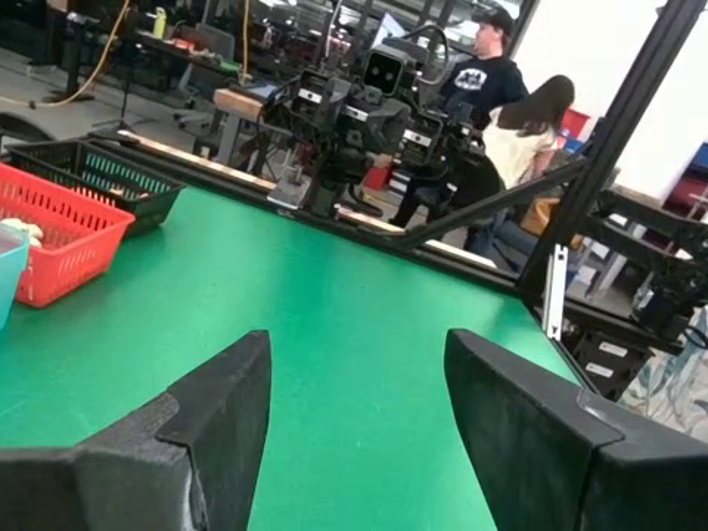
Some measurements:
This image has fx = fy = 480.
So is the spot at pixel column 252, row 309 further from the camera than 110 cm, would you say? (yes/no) no
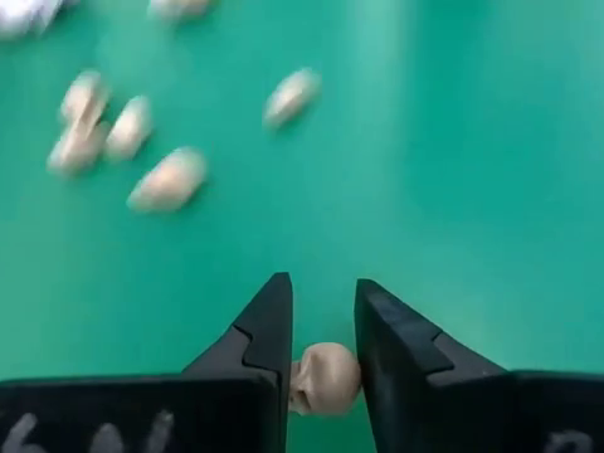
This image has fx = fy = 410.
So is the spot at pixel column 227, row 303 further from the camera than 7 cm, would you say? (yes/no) yes
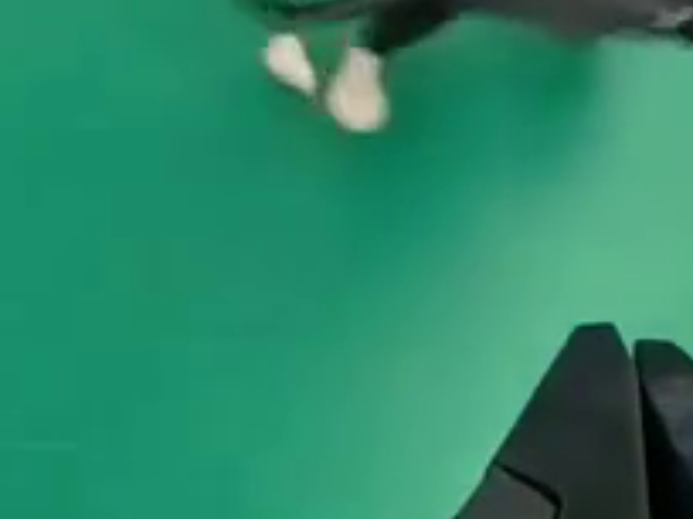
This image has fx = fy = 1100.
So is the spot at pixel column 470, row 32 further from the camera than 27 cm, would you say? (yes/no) yes
